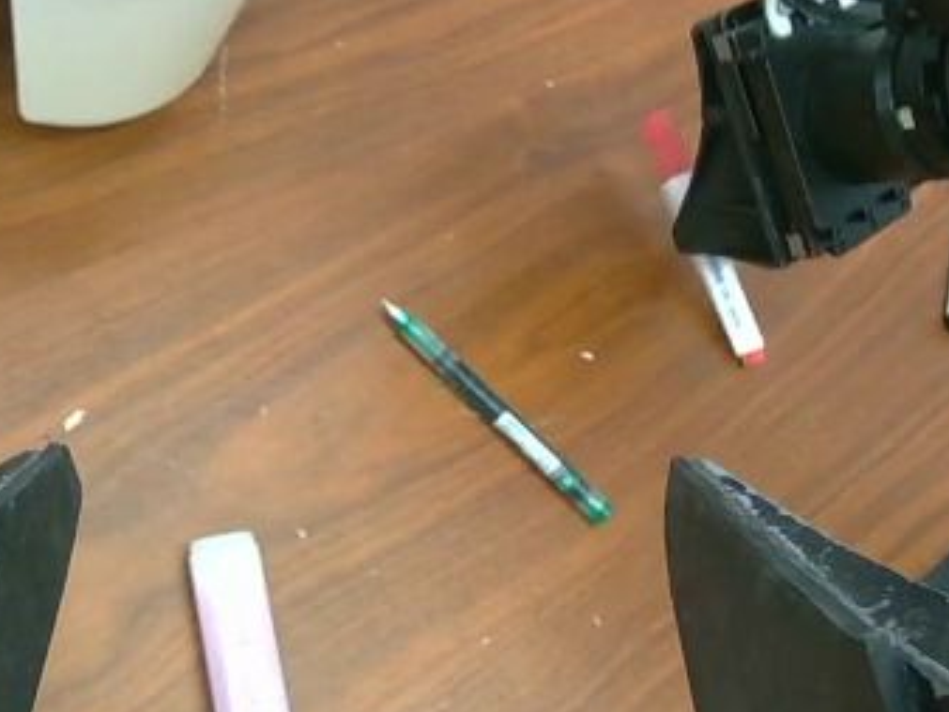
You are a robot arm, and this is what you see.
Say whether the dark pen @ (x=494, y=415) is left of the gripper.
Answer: no
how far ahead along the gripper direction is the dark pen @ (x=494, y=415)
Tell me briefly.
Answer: The along-axis distance from the fingertips to the dark pen @ (x=494, y=415) works out to 17.5 cm.
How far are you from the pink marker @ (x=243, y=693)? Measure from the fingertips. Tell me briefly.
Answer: The separation between the fingertips and the pink marker @ (x=243, y=693) measures 22.8 cm.
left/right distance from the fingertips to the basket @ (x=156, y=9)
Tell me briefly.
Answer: In the left-right direction, the basket @ (x=156, y=9) is displaced from the claw by 7.5 cm left.
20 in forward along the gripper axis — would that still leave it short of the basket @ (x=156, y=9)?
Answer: no
